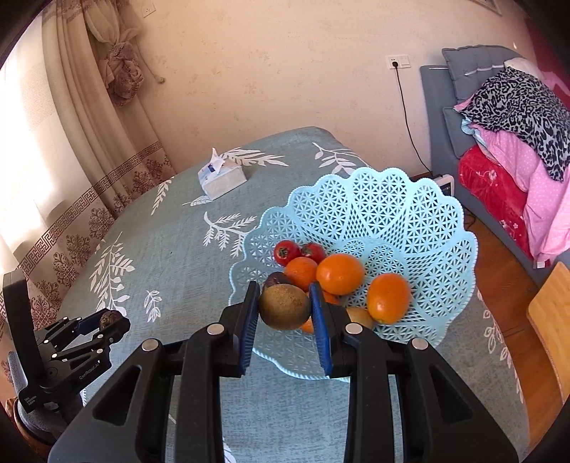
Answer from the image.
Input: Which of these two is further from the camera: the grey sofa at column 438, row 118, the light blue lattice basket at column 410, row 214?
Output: My answer is the grey sofa.
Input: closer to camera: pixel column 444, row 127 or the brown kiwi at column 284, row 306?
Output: The brown kiwi at column 284, row 306.
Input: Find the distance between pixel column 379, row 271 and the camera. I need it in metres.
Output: The camera is 0.192 m from pixel column 379, row 271.
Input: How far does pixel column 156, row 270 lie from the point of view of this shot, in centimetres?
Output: I'd say 33.9 cm.
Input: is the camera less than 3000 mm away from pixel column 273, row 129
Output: yes
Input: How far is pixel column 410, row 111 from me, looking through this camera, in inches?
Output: Depth: 42.6 in.
